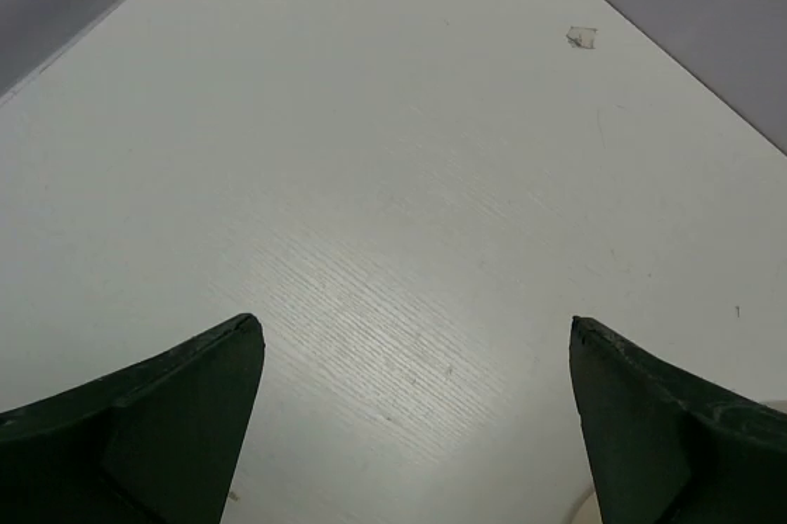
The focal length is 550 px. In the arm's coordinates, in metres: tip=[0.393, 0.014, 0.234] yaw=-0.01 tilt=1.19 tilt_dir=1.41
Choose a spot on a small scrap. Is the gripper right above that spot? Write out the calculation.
Small scrap: pixel (581, 37)
Going straight down, the gripper lands at: (311, 383)
Gap right in the picture ≈ 0.204 m
Gap up in the picture ≈ 0.291 m
Picture right, in the arm's axes = (cos(yaw), sin(yaw)) = (cos(-0.01), sin(-0.01)) = (1.000, -0.010)
Picture up, in the arm's axes = (-sin(yaw), cos(yaw)) = (0.010, 1.000)
Move = gap right × picture right + gap up × picture up = 0.204 × (1.000, -0.010) + 0.291 × (0.010, 1.000) = (0.207, 0.289) m
Target = tip + move = (0.393, 0.014) + (0.207, 0.289) = (0.600, 0.303) m
Length of the move = √(0.207² + 0.289²) = 0.355 m
Lined up (within 0.02 m)? 0.355 ≥ 0.02, so no
